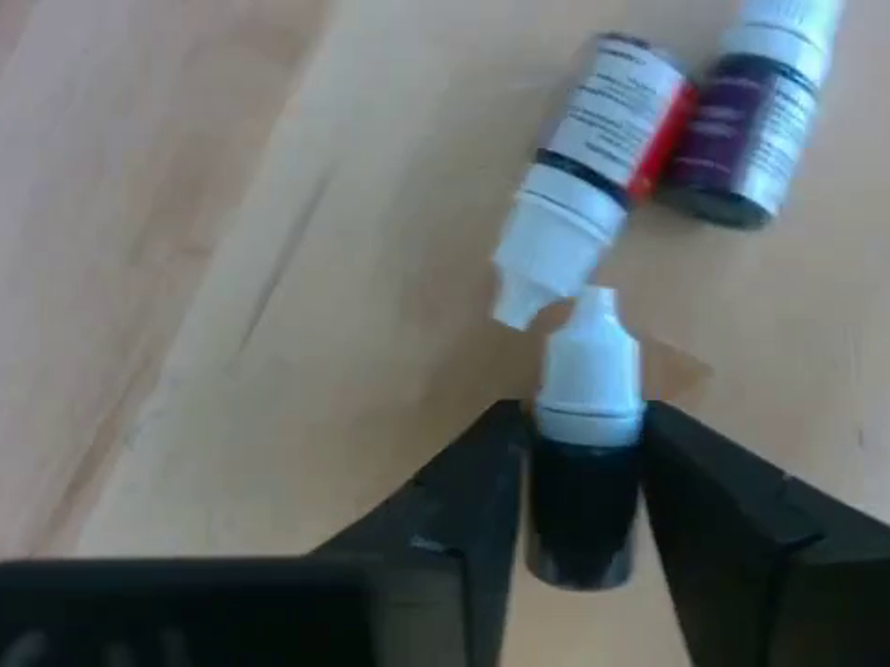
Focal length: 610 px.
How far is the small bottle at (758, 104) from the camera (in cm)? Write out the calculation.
True size ≈ 1.8 cm
Endpoints: (703, 85), (810, 123)
Size in pixels = sqrt((810 - 703)^2 + (123 - 85)^2) = 114 px
Distance = focal length * true size / size in pixels = 610 * 1.8 / 114 = 9.6 cm
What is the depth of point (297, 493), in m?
0.10
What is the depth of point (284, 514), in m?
0.10
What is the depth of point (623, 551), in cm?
9.5
